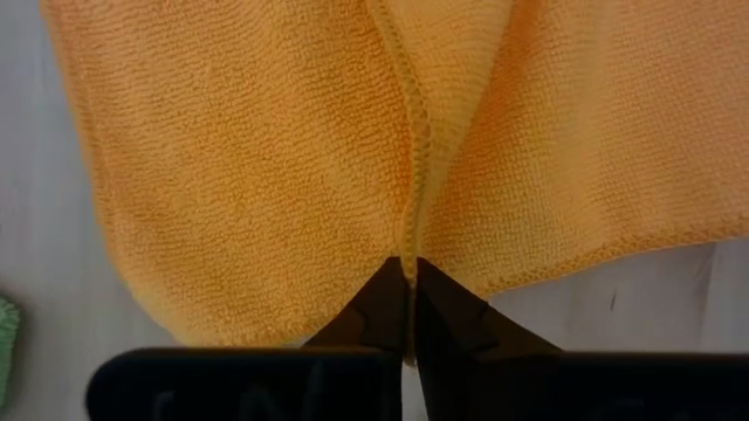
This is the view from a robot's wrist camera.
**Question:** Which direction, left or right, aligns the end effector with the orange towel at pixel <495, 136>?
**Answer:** right

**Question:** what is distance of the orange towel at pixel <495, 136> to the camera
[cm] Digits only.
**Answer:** 11.6

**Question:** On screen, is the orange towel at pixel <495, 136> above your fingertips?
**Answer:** yes

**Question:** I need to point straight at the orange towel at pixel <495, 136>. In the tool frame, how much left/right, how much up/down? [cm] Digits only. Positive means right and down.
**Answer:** (2.6, -3.8)

